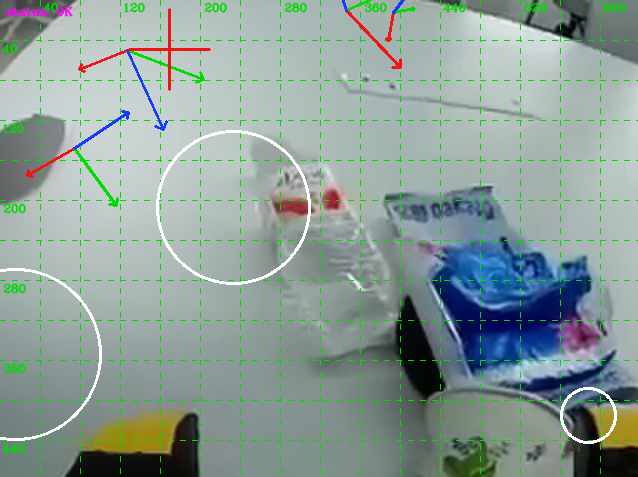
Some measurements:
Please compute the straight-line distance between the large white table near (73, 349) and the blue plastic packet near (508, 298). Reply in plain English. approx 9.8 inches
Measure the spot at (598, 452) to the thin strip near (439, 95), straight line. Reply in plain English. Estimated: 21.5 inches.
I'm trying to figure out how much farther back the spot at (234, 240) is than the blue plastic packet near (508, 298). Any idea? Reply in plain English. 3.2 inches behind.
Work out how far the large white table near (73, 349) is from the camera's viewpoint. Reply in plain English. Looks like 9.0 inches.
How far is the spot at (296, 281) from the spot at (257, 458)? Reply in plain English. About 4.3 inches, straight-line.
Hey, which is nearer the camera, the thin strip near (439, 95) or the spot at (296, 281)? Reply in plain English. The spot at (296, 281) is the nearer one.
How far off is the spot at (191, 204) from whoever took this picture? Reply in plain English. Roughly 13.1 inches from the viewpoint.
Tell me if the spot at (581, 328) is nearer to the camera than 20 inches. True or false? true
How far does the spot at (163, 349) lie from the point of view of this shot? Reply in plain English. 9.6 inches.
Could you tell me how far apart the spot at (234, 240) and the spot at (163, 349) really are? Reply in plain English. 3.8 inches or so.
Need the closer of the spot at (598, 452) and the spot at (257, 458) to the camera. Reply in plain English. That's the spot at (598, 452).
